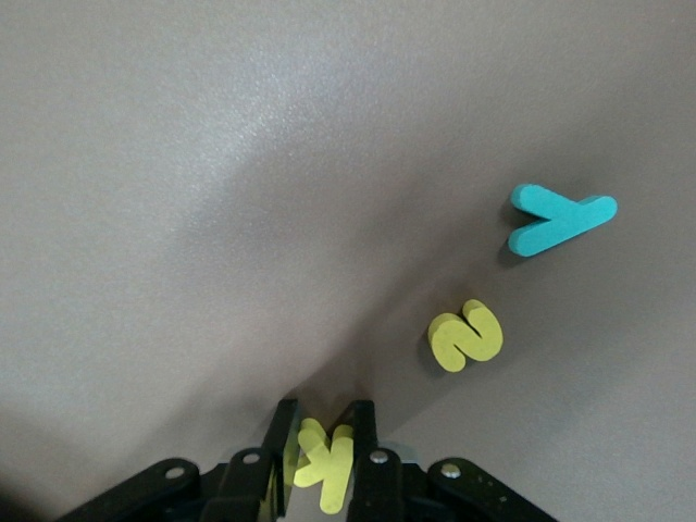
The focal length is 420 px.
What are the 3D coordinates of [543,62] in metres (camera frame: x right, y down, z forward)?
(0.061, -0.065, 0.133)

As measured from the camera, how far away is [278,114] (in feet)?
0.44

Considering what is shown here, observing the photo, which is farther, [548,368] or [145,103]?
[548,368]

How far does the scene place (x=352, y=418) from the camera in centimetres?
14.7

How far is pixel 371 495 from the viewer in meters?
0.09

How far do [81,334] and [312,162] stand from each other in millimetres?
102

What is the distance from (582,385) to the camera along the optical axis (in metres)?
0.16

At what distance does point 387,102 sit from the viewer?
134 millimetres

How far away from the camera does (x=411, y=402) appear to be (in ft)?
0.51

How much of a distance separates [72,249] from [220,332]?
5.7 centimetres

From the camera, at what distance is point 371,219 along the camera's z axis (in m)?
0.14

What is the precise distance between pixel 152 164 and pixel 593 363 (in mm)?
170

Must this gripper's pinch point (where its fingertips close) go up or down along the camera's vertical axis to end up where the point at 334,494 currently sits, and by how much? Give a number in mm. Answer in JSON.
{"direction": "down", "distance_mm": 22}

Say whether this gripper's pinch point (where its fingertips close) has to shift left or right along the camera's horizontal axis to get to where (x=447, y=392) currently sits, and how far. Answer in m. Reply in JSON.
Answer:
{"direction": "right", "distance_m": 0.046}

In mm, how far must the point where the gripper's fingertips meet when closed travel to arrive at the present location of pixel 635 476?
124

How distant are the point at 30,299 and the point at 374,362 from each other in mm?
122

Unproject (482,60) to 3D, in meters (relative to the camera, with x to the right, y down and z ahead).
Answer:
(0.041, -0.065, 0.132)

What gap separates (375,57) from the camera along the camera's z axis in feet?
0.43

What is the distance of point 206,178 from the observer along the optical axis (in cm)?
13.8

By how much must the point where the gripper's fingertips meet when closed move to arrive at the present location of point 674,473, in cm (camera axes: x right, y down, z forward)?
(13.8, 2.0, 0.1)

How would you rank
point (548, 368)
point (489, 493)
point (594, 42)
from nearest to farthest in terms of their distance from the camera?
point (489, 493) < point (594, 42) < point (548, 368)

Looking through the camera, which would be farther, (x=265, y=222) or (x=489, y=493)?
(x=265, y=222)

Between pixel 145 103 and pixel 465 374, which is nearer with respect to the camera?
pixel 145 103

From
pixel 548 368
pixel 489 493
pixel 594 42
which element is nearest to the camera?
pixel 489 493

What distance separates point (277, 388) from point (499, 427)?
85mm

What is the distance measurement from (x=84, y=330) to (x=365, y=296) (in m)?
0.10

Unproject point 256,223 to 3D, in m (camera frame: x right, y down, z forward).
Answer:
(-0.032, -0.014, 0.141)
